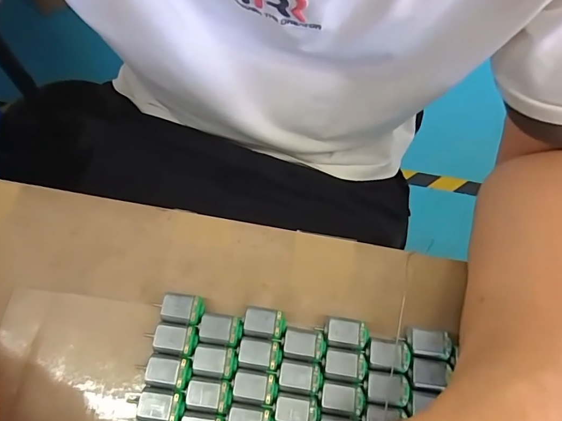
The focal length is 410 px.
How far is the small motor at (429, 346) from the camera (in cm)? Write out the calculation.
Edges: (408, 339), (452, 347)
Real size ≈ 2.9 cm
Apparent size = √((452 - 408)² + (347 - 339)²) = 45 px
Depth = focal length × real size / apparent size = 410 × 2.9 / 45 = 26.4 cm
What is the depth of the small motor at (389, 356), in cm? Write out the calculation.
Edges: (369, 355), (411, 355)
Real size ≈ 2.7 cm
Apparent size = 411 - 369 = 42 px
Depth = focal length × real size / apparent size = 410 × 2.7 / 42 = 26.4 cm
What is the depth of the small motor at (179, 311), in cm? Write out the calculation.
Edges: (160, 309), (205, 309)
Real size ≈ 2.9 cm
Apparent size = 205 - 160 = 45 px
Depth = focal length × real size / apparent size = 410 × 2.9 / 45 = 26.4 cm
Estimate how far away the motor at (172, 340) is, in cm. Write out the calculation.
Edges: (152, 340), (197, 340)
Real size ≈ 2.9 cm
Apparent size = 197 - 152 = 45 px
Depth = focal length × real size / apparent size = 410 × 2.9 / 45 = 26.4 cm
